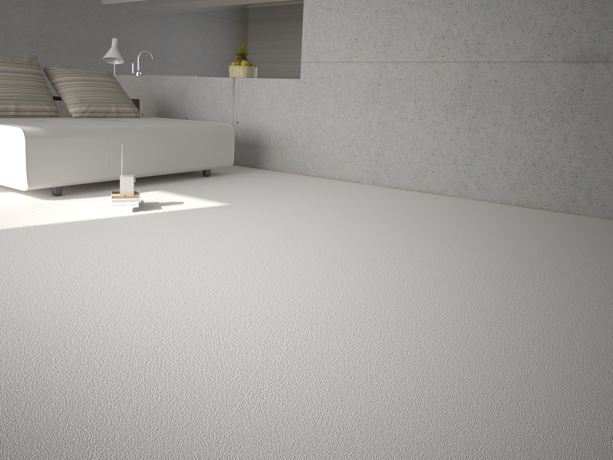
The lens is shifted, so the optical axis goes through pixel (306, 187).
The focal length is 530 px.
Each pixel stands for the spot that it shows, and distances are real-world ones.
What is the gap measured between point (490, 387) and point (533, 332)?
0.50 meters

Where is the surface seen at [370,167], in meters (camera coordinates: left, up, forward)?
(-0.64, 0.20, 5.22)

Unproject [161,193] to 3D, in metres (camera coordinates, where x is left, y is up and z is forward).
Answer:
(1.17, -0.05, 4.28)

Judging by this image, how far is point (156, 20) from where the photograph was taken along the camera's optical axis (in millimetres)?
9214

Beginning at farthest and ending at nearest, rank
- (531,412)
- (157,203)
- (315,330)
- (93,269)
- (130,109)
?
1. (130,109)
2. (157,203)
3. (93,269)
4. (315,330)
5. (531,412)

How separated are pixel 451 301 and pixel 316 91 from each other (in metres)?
3.62

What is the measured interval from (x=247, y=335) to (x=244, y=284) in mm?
506

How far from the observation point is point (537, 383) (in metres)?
1.58

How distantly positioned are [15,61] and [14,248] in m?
3.03

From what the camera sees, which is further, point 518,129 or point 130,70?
point 130,70

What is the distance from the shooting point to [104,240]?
2.88 m

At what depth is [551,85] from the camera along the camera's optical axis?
422 centimetres

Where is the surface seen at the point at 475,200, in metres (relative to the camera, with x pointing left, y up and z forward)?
(-1.48, -0.11, 4.64)

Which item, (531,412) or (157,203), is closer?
(531,412)

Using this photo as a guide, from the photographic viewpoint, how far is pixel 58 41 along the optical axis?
25.7 feet

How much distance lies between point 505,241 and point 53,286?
252 cm

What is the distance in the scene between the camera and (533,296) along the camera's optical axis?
233cm

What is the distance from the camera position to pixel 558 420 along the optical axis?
140 centimetres

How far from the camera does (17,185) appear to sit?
3756mm

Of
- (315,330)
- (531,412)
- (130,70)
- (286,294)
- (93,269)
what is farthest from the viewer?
(130,70)

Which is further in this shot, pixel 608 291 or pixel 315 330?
pixel 608 291

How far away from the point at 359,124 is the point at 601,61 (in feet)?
7.02

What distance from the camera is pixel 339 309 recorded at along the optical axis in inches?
81.6
